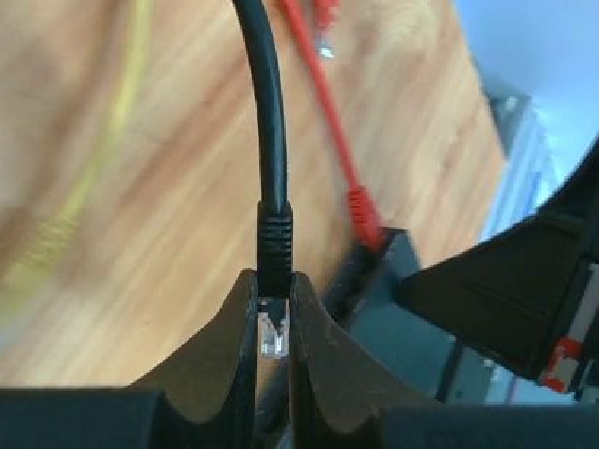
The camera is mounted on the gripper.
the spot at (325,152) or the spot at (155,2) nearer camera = the spot at (155,2)
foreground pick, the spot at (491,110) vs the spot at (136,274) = the spot at (136,274)
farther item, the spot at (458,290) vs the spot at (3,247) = the spot at (458,290)
